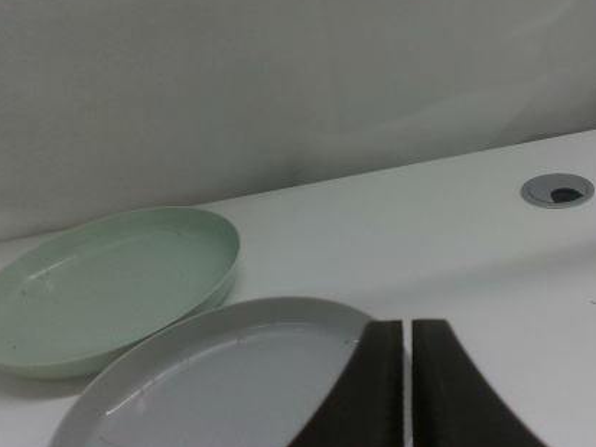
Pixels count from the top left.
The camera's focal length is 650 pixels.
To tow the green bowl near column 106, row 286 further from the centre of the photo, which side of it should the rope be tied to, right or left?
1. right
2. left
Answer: 2
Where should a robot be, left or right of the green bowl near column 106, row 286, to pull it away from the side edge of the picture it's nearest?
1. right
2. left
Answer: 1
